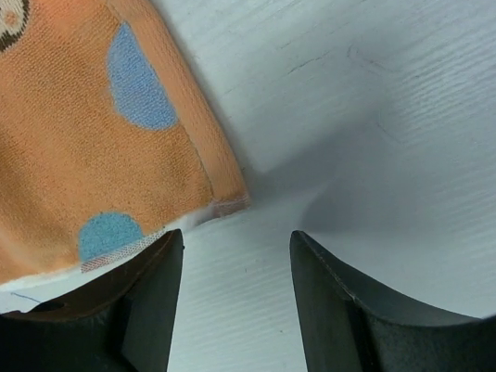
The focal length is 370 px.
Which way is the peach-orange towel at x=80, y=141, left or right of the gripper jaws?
My answer: left.

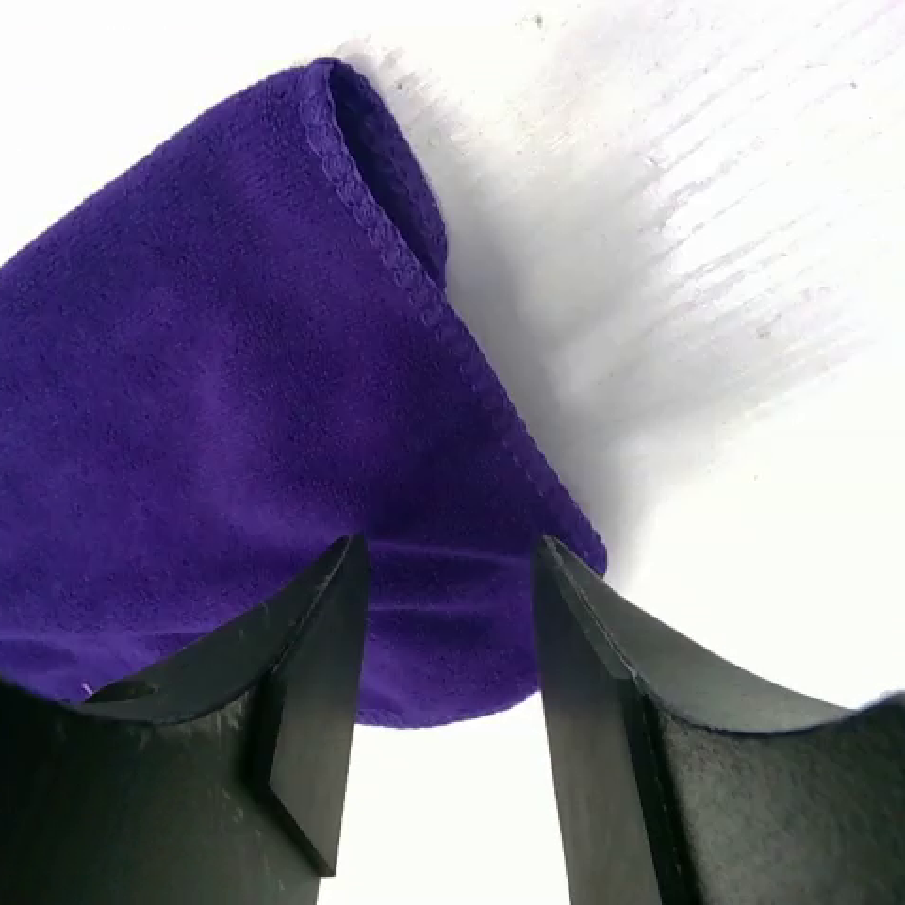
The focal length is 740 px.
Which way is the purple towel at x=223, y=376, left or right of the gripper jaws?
My answer: left.

